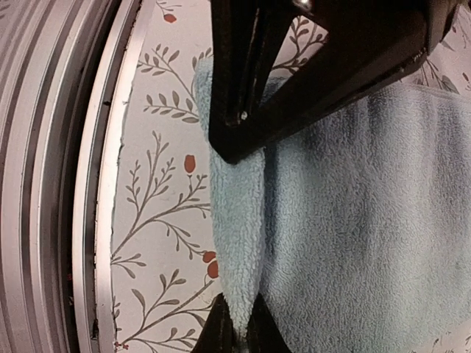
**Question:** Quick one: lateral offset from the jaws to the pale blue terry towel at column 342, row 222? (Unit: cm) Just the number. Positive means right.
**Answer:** 4.9

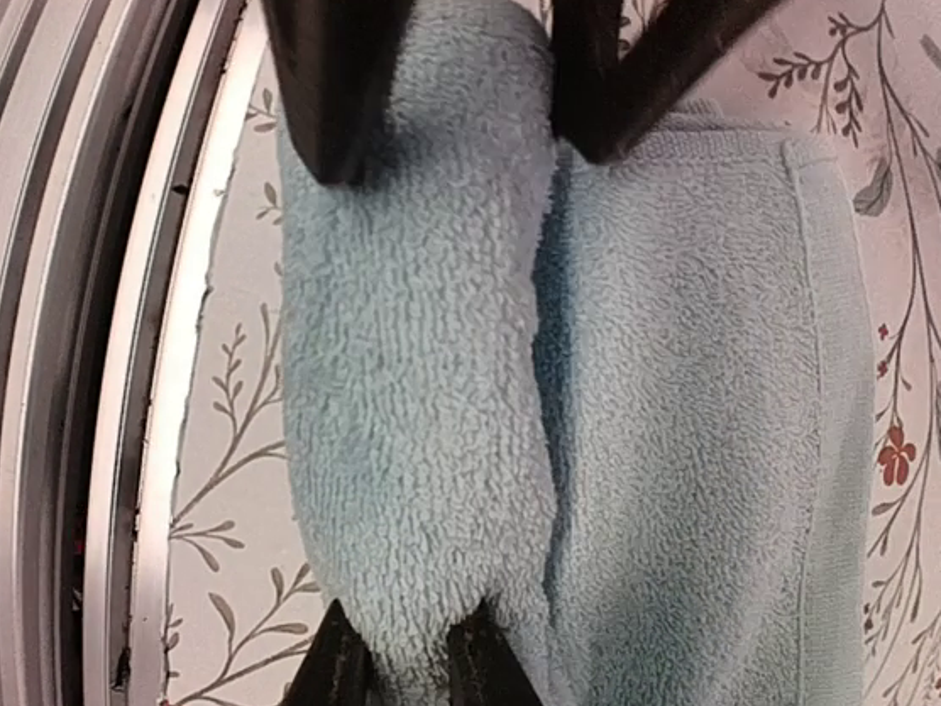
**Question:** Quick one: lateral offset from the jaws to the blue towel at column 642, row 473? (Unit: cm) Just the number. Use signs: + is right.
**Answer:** 4.8

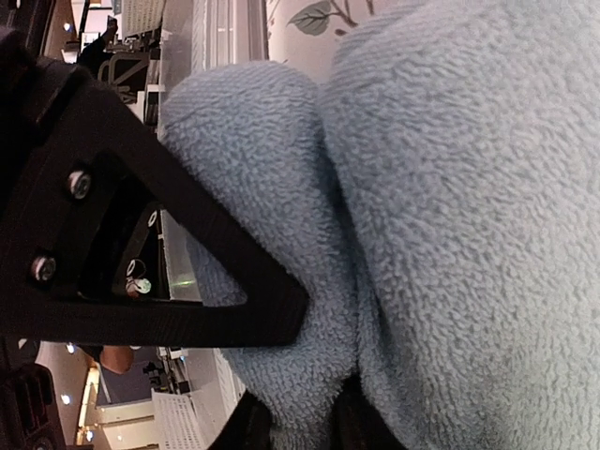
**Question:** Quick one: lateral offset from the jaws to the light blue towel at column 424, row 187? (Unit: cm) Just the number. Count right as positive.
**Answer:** 2.1

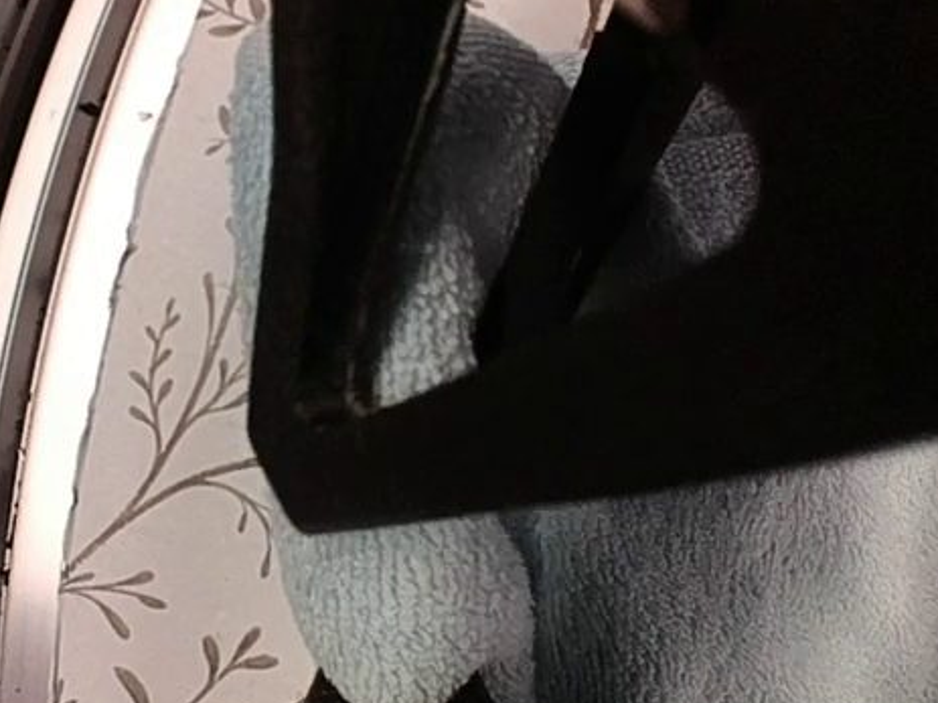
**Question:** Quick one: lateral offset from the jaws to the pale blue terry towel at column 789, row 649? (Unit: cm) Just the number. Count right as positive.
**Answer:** 6.8

